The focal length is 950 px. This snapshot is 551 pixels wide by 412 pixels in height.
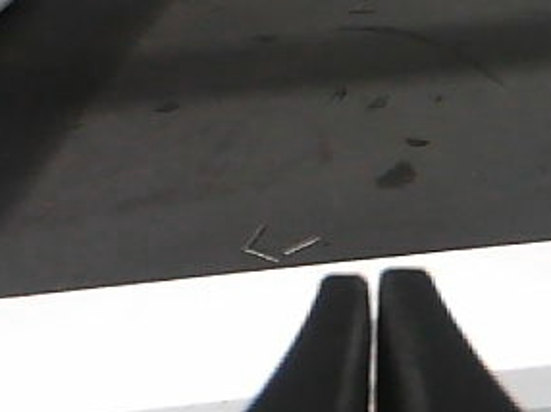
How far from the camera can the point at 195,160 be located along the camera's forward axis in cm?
50.4

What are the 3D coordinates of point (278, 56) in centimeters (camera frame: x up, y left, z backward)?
(9.9, -0.2, -62.0)

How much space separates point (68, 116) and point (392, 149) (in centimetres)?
20.4

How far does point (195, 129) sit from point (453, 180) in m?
0.160

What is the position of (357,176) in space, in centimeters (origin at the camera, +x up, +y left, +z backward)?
(1.5, -4.1, -46.7)

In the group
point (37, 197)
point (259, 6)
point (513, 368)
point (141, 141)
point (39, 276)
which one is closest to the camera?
point (513, 368)

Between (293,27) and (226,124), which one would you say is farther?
(293,27)

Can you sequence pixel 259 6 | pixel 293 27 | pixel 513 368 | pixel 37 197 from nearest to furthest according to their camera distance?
1. pixel 513 368
2. pixel 37 197
3. pixel 293 27
4. pixel 259 6

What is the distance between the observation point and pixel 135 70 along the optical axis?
62.7 centimetres

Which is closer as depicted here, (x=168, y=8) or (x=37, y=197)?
(x=37, y=197)

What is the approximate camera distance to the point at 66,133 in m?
0.552

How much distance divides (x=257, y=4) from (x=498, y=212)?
36.1cm

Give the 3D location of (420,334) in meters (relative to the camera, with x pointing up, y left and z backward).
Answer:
(-0.013, -0.015, -0.097)

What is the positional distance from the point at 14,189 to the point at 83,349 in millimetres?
173

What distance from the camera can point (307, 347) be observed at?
9.7 centimetres

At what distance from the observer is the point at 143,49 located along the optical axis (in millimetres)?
664

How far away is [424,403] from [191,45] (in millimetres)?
590

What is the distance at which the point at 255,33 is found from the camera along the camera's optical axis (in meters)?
0.667

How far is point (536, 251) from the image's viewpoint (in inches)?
14.05

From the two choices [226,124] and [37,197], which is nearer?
[37,197]

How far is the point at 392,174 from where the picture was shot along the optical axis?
46.5cm

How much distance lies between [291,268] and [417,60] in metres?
0.264

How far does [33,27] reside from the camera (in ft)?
2.388
